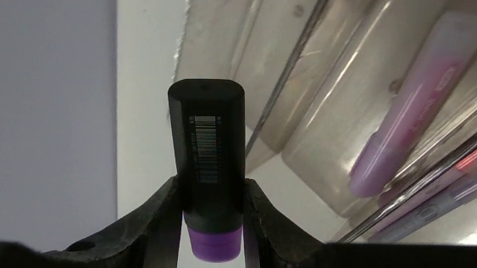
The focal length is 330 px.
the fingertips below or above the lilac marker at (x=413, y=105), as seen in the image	below
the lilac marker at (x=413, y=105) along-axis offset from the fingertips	46 mm
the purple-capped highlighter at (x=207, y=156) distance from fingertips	36 mm
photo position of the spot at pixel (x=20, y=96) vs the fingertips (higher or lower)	higher
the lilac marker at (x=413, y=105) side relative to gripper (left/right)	right
